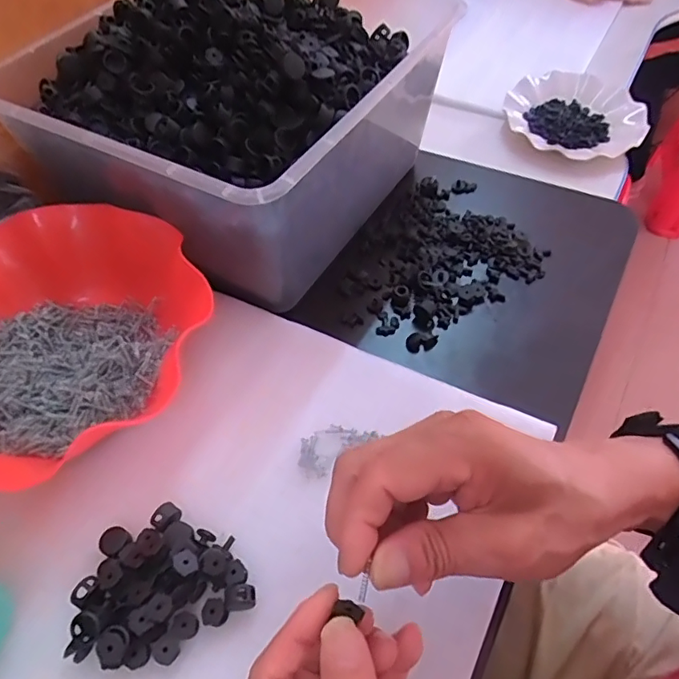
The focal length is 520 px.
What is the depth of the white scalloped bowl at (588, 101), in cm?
72.4
